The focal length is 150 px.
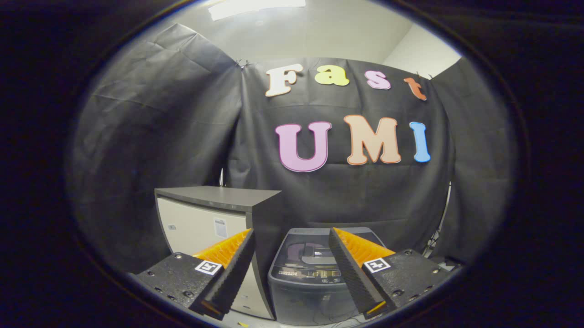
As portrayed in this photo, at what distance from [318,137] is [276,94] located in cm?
42.1

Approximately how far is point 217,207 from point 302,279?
0.313 meters

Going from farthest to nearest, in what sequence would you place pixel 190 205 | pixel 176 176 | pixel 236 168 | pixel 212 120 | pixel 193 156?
pixel 236 168 > pixel 212 120 > pixel 193 156 > pixel 176 176 > pixel 190 205

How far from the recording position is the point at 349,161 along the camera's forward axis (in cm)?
73.3

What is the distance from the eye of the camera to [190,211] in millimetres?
325

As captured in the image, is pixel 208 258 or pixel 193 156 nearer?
pixel 208 258

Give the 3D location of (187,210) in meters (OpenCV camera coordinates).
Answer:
(-0.306, 0.131, 0.327)

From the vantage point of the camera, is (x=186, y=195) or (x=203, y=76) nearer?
(x=186, y=195)

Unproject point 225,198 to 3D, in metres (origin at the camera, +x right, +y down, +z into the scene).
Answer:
(-0.187, 0.087, 0.361)

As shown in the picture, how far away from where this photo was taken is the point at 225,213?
30.8 centimetres

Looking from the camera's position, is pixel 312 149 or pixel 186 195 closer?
pixel 186 195

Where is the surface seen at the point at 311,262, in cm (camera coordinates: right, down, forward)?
(4.9, 32.6, 37.3)

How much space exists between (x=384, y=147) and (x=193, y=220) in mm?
903

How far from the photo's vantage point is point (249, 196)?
43.7 cm

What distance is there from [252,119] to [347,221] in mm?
886

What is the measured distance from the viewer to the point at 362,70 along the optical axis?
744mm

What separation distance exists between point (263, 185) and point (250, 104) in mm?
602

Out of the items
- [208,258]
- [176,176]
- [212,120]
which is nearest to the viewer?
[208,258]

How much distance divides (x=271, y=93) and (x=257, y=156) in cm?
47.8

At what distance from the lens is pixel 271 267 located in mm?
347

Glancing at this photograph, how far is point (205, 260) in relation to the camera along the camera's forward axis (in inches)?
2.53

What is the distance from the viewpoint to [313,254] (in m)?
0.413

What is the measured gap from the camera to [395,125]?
0.689 metres
